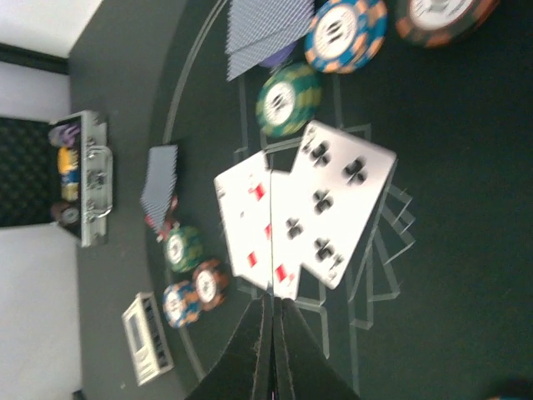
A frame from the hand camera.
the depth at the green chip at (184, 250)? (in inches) 11.6 inches, roughly.
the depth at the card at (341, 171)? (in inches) 7.4 inches, roughly.
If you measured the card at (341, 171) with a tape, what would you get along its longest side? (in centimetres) I'd guess 8.2 centimetres.
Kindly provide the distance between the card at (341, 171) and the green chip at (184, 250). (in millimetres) Around 169 millimetres.
